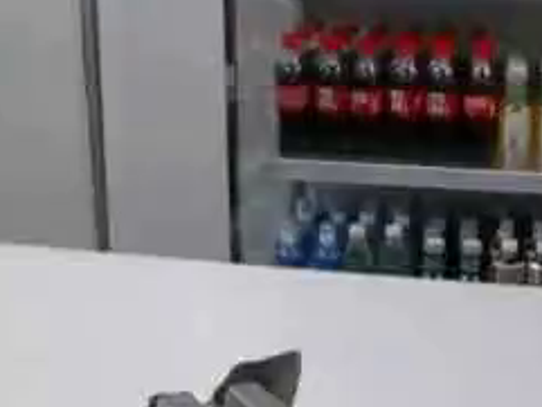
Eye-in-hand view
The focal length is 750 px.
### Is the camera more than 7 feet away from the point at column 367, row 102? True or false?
False

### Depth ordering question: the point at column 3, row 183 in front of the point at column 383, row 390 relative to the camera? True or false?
False

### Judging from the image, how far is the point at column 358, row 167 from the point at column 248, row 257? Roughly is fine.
Around 1 foot

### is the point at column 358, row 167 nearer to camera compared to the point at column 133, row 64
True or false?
True

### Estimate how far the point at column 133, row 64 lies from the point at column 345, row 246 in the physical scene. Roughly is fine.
Around 3 feet

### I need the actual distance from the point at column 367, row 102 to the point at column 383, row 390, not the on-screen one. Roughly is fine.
Around 3 feet

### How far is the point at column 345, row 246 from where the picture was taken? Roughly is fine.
Around 5 feet

